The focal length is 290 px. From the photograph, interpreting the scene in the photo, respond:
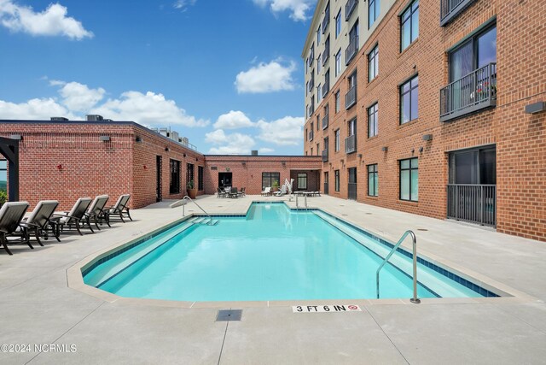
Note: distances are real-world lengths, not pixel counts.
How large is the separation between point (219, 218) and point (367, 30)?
1317cm

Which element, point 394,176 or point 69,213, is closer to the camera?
point 69,213

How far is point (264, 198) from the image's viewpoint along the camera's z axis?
21609 millimetres

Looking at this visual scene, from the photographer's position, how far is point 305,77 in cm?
3725

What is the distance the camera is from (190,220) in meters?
10.9

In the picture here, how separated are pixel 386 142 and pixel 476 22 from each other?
20.4 feet

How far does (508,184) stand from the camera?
692cm

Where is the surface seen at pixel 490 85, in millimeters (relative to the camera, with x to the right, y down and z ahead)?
(5705, -2523, 7484)

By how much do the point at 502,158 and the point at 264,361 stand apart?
25.9 ft

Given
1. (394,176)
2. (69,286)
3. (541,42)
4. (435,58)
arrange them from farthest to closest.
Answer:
(394,176), (435,58), (541,42), (69,286)

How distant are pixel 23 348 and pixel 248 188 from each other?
2578 cm

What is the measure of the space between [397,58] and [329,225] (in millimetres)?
8066

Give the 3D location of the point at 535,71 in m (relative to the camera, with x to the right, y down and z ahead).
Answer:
(5.74, -2.43, 6.25)

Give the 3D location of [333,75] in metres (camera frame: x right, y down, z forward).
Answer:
(4.95, -8.78, 23.53)

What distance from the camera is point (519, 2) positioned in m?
6.65

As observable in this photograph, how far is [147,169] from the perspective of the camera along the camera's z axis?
579 inches

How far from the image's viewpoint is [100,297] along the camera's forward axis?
3.19m

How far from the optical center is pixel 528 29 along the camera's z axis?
645cm

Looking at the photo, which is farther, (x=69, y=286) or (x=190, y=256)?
(x=190, y=256)

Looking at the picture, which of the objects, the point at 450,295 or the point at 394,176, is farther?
the point at 394,176

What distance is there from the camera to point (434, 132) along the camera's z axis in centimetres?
1003

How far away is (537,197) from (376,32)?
11635mm

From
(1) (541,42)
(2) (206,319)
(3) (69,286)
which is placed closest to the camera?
(2) (206,319)
